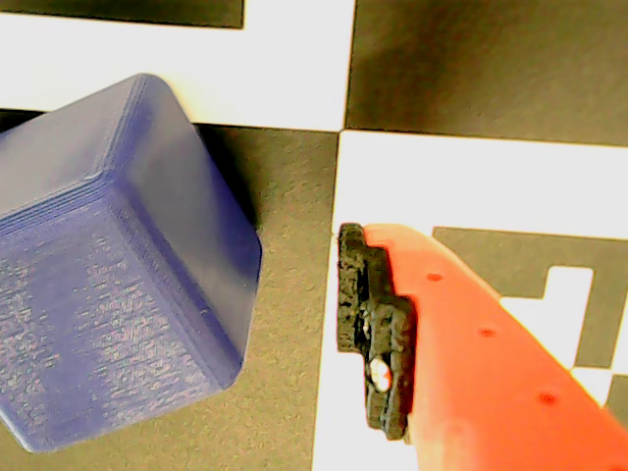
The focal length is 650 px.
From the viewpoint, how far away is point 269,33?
91mm

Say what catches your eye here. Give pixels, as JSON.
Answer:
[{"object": "blue cube", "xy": [109, 276]}]

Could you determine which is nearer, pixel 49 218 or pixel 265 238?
pixel 49 218

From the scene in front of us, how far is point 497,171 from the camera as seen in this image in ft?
0.329

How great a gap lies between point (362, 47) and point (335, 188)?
22mm

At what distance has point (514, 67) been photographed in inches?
3.69

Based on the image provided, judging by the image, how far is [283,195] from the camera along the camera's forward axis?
0.338 feet

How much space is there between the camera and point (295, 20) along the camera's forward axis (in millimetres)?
90

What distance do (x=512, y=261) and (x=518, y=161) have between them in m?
0.017

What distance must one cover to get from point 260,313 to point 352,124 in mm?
37

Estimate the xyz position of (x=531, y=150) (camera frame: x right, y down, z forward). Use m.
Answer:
(0.030, -0.012, 0.099)

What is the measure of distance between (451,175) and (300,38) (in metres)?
0.031

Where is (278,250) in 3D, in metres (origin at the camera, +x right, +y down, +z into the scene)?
(-0.010, 0.003, 0.107)

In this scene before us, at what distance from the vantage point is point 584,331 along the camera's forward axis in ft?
0.367

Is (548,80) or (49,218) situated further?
(548,80)

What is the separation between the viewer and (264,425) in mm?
122

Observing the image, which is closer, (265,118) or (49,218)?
(49,218)

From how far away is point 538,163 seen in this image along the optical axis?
99mm
